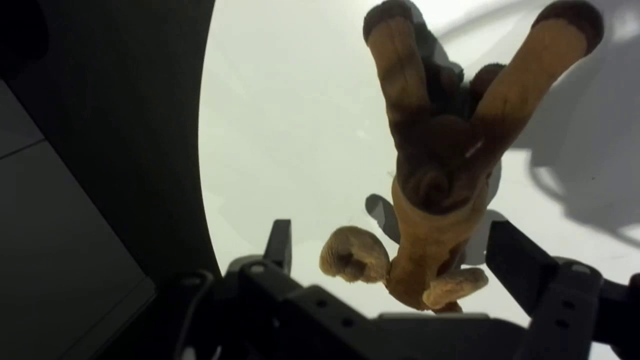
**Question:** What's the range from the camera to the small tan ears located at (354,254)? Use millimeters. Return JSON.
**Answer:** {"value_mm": 252}

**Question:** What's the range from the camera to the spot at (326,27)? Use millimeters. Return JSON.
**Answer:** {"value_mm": 258}

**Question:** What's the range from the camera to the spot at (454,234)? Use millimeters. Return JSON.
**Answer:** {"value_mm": 221}

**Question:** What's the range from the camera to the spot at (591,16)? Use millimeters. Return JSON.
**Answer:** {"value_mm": 181}

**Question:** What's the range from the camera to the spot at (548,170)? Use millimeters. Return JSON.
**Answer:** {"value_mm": 248}

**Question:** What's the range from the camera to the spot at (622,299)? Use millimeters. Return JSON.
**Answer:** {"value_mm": 109}

